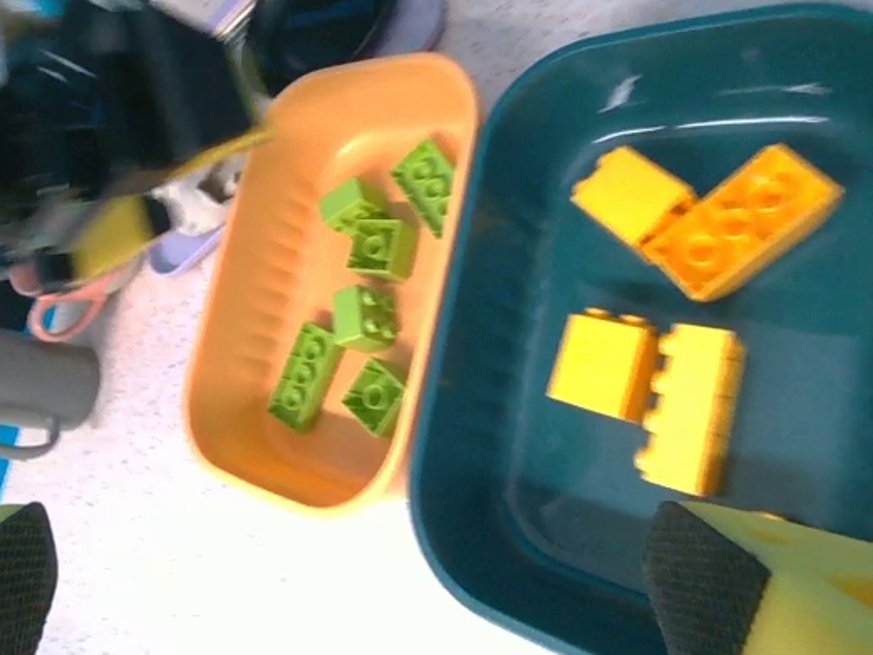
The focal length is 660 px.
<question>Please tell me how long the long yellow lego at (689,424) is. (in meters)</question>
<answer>0.063 m.</answer>
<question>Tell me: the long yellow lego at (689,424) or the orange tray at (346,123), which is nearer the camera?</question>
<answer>The long yellow lego.</answer>
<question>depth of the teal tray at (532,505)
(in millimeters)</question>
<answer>309 mm.</answer>
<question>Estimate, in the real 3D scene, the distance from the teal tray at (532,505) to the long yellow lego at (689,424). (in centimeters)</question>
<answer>8.9 cm.</answer>
